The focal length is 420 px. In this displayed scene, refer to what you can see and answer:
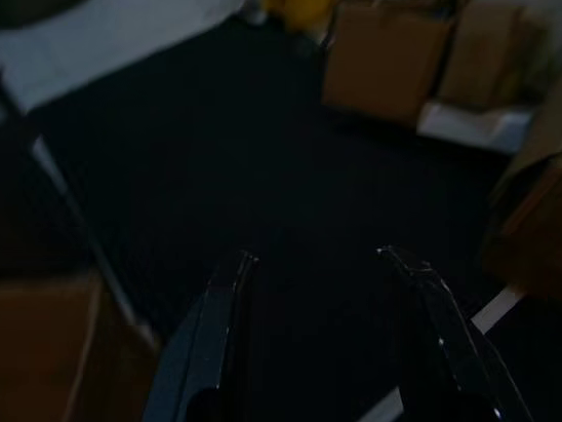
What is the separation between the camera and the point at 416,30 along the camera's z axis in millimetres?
904

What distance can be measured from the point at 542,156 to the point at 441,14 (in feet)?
1.484

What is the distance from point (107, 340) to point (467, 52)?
89.1 cm

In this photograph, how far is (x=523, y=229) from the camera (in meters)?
0.677

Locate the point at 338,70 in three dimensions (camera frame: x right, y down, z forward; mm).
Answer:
(141, -341, 1020)

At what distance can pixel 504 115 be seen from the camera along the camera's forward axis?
2.975 feet

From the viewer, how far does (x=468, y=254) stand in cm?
87.4

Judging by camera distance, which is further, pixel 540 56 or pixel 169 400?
pixel 540 56

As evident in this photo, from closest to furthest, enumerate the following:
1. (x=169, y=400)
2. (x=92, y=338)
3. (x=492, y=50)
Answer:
1. (x=169, y=400)
2. (x=92, y=338)
3. (x=492, y=50)

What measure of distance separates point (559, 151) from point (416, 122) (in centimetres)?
44.3

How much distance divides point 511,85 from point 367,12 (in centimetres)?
35.9

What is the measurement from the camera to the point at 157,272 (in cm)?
91.6

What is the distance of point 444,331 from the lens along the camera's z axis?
74mm

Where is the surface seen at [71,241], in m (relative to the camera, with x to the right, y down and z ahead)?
(-0.467, 0.069, 0.950)

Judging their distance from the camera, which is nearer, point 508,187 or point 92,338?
point 92,338

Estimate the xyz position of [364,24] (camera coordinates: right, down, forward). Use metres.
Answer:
(0.188, -0.420, 0.943)

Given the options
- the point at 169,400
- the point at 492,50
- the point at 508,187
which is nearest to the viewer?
the point at 169,400

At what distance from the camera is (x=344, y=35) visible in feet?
3.199

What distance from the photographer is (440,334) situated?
7.3 centimetres

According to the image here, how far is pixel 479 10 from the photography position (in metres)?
0.857

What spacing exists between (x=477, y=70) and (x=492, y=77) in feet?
0.114

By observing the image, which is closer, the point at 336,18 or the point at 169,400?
the point at 169,400

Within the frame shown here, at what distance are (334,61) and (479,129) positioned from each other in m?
0.370
